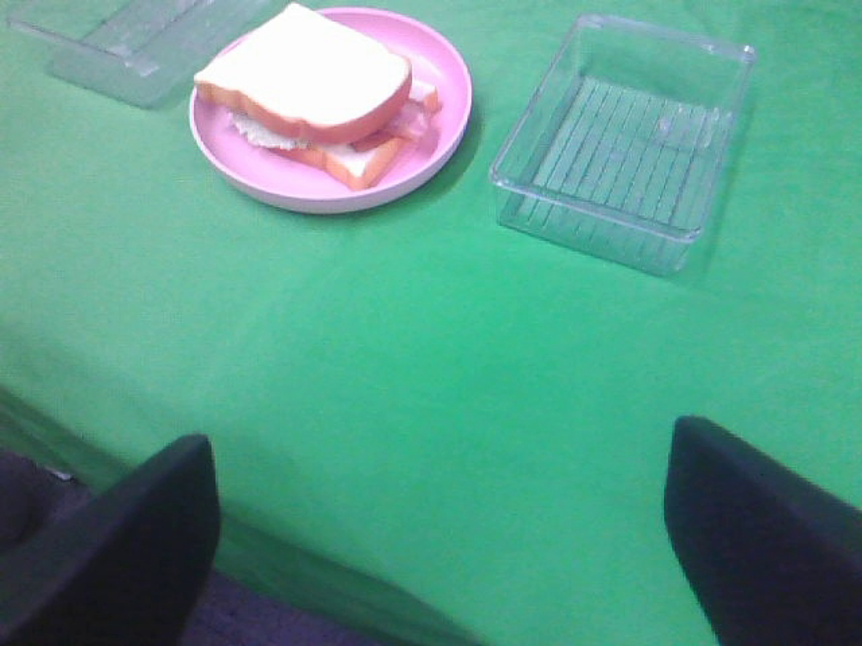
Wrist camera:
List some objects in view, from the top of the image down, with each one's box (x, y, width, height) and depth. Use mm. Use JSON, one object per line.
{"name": "clear plastic basket", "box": [7, 0, 264, 106], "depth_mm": 570}
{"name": "sandwich", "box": [194, 3, 246, 187], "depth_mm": 464}
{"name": "pink plate", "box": [190, 7, 283, 207], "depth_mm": 480}
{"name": "clear plastic basket", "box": [490, 15, 266, 260], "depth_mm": 493}

